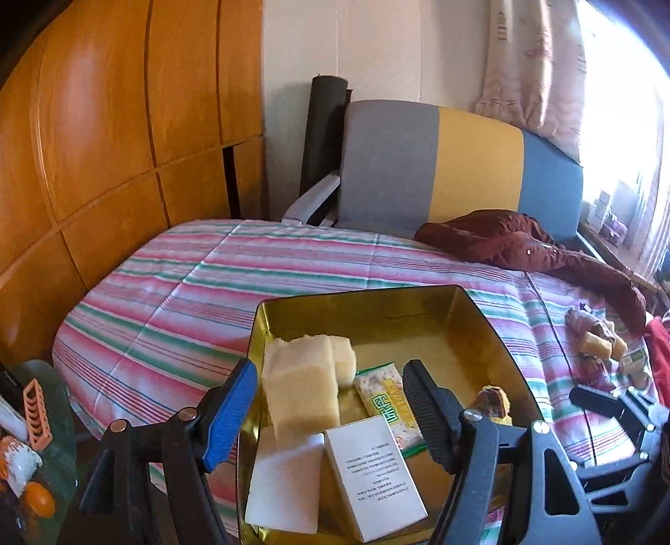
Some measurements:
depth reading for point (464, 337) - 13 in.
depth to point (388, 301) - 13 in.
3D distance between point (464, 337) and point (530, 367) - 4 in.
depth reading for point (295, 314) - 13 in.
